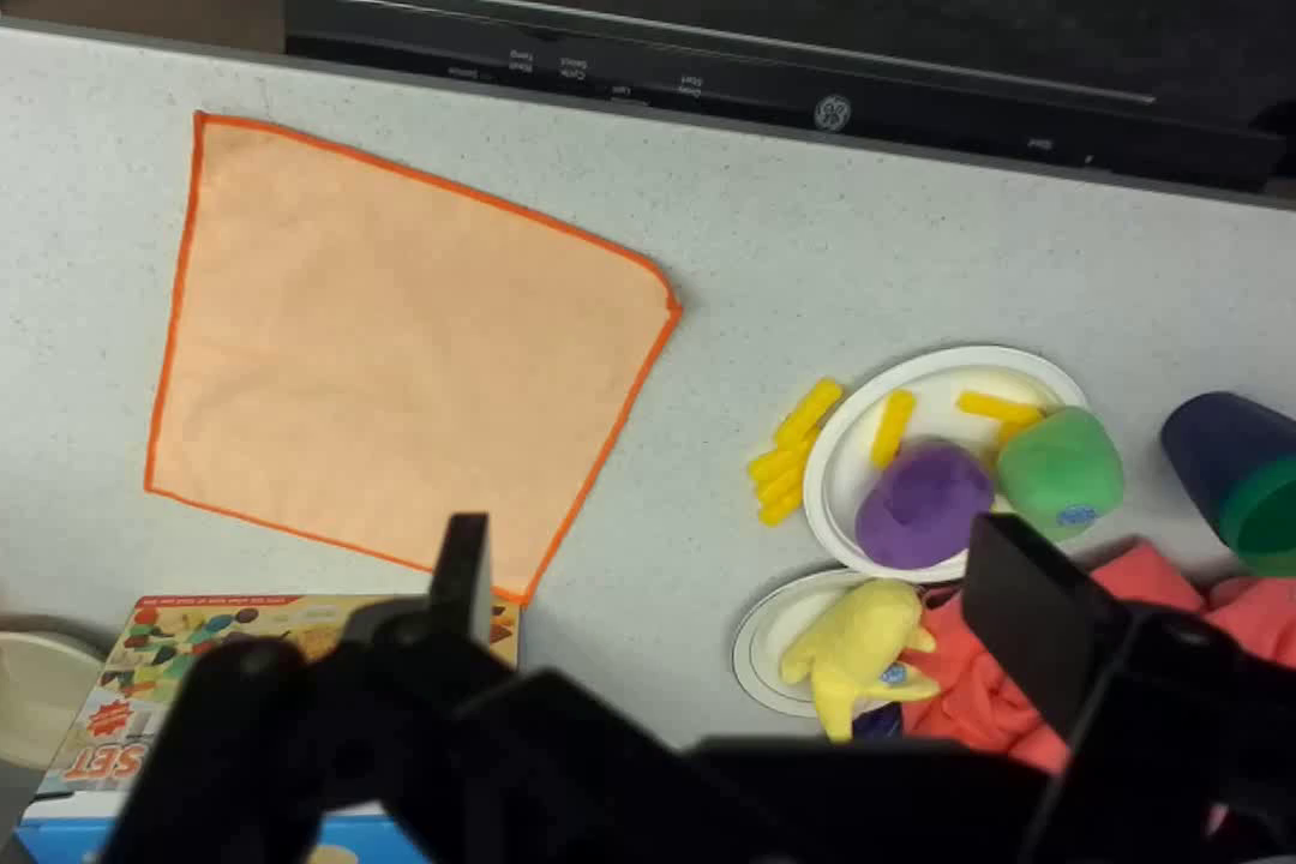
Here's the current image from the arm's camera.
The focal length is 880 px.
Q: What's the cloth near <417, 334>'s width? (Unit: cm)
A: Just about 27.8 cm.
